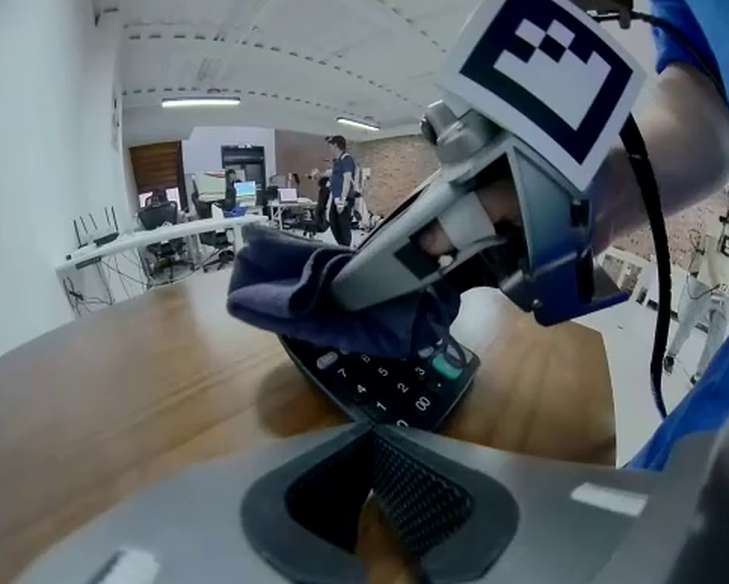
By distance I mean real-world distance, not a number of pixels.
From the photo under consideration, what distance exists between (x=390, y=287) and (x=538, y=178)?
0.273 feet

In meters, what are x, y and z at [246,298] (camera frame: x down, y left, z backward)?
(0.003, 0.071, -0.129)

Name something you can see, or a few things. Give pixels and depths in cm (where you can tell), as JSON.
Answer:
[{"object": "cloth", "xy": [317, 295], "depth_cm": 13.3}, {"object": "calculator", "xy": [394, 381]}]

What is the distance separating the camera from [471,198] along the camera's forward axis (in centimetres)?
9.0

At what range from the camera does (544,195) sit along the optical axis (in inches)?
2.94

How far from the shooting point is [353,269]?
0.120 meters

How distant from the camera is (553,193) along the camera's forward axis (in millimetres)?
74

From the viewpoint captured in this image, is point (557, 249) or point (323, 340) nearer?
point (557, 249)

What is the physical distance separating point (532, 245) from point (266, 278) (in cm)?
15.2

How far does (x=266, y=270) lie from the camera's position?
0.486ft

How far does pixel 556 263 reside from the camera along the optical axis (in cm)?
8.1

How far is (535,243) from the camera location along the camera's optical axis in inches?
3.22

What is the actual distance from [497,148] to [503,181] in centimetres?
1.5

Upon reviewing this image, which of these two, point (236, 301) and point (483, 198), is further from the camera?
point (236, 301)

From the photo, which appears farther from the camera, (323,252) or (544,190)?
(323,252)

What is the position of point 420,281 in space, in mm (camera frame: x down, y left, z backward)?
(-6, -28, -112)

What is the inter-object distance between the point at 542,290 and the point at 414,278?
0.202 ft

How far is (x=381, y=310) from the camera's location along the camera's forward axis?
142 mm
